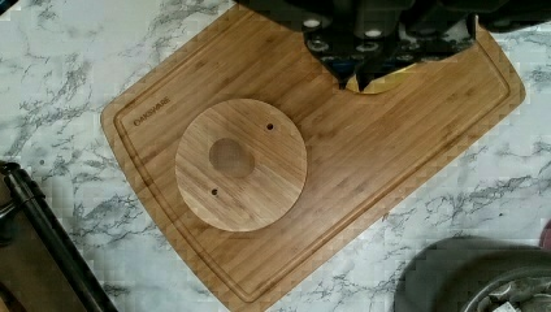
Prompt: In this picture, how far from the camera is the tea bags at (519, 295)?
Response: 0.295 m

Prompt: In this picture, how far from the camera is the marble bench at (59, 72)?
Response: 0.501 m

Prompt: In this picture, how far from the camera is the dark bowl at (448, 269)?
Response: 0.328 m

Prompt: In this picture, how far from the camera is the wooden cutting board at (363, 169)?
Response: 0.439 m

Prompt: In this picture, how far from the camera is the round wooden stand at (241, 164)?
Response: 0.380 m

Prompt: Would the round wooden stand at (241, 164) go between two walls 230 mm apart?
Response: Yep

